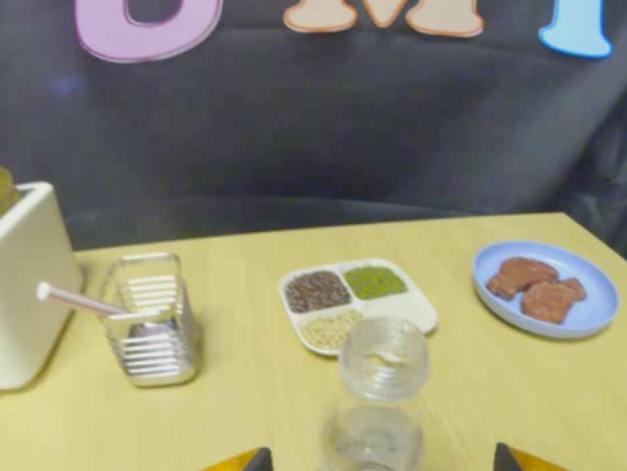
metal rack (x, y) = (x=151, y=321)
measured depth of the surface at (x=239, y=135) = 71.1 centimetres
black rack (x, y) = No black rack in this image
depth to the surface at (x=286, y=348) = 42.1 centimetres
